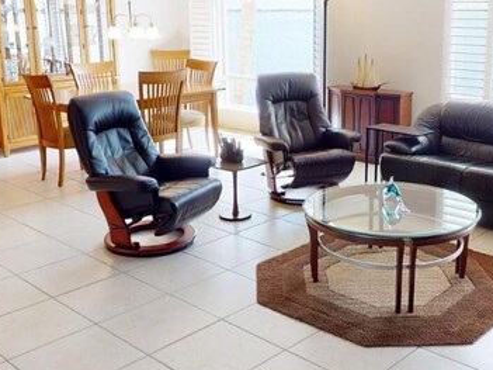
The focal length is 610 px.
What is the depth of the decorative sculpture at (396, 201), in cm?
369.7
